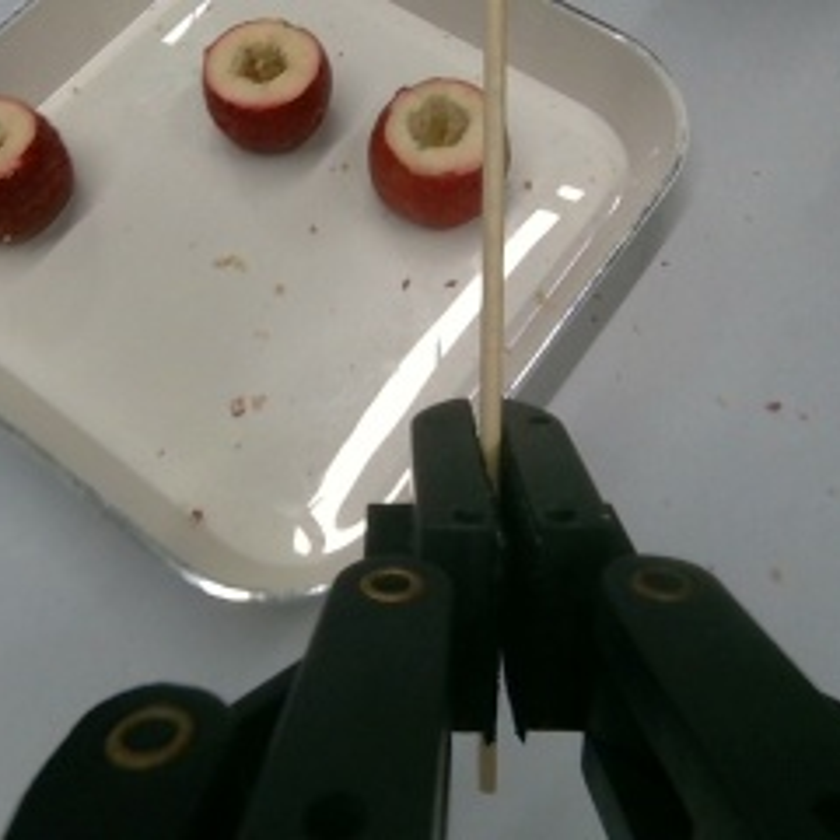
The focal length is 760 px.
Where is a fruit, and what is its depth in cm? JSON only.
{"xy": [439, 152], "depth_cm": 15.7}
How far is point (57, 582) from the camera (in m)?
0.15
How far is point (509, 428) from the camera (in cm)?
9.3
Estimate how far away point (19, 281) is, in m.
0.17
